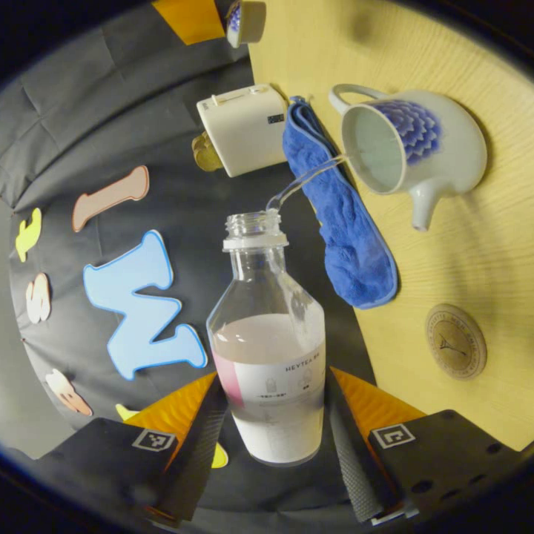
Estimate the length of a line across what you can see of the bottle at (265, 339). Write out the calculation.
Actual size ~ 5.3 cm
Edge pixels: (211, 346), (324, 332)
Size in the image = sqrt((324 - 211)**2 + (346 - 332)**2) = 114 px
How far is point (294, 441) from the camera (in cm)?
10.4
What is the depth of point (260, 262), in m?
0.11
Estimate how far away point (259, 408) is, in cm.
9.7
